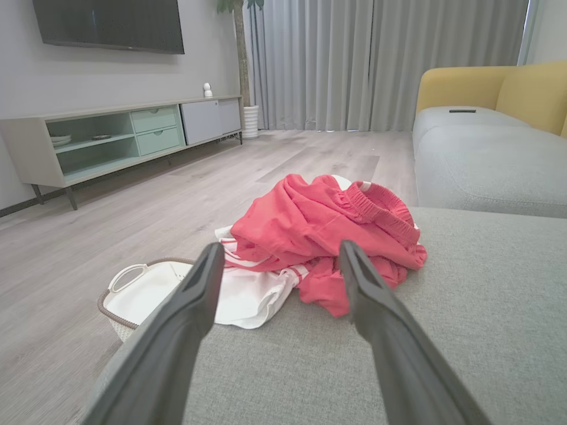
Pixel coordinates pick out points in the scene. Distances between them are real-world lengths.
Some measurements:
How far would I have to move to get from point (466, 236) to point (383, 75) in a straight line? Answer: 3.68 m
Guess how far point (46, 55) is from the lens. Answer: 1.68 m
Depth reading at point (466, 236)? Answer: 0.39 m
